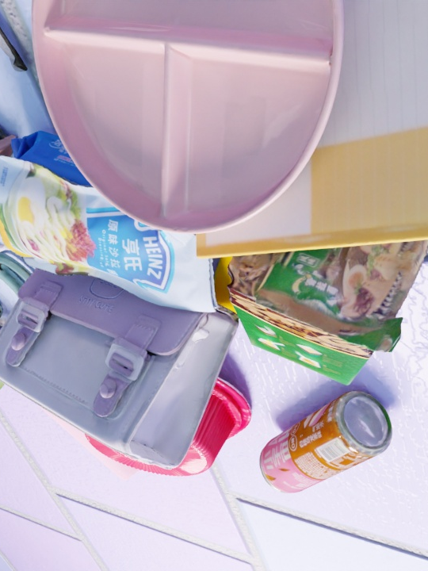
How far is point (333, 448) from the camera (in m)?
0.64
